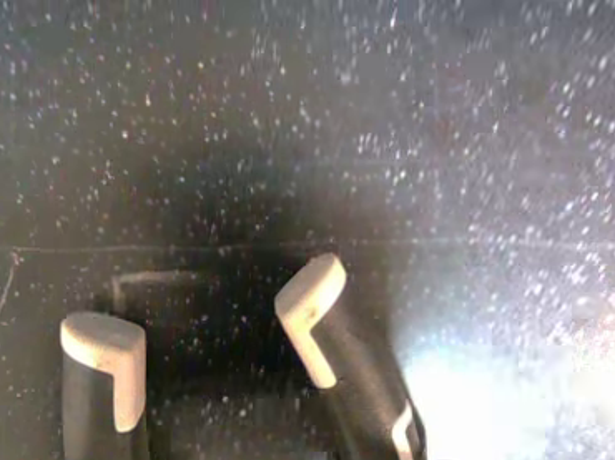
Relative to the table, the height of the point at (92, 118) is 0.000 meters.
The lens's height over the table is 0.092 meters.
